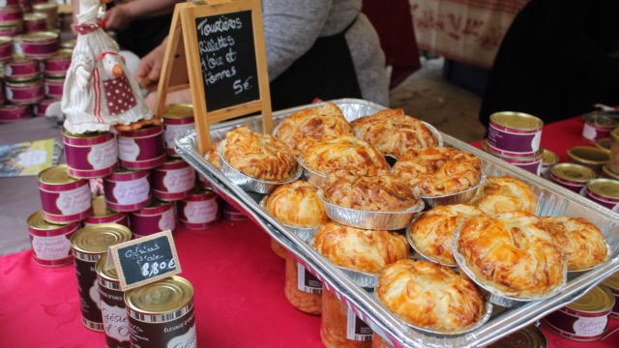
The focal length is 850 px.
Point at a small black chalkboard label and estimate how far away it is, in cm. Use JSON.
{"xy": [227, 59], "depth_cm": 123.4}
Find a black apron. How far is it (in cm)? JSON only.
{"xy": [318, 74], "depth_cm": 162.2}
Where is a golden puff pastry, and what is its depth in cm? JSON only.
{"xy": [430, 295], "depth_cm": 88.6}
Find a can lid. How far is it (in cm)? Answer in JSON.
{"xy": [161, 296], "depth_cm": 89.2}
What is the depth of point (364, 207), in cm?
97.5
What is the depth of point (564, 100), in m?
2.124
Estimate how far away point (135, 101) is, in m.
1.192
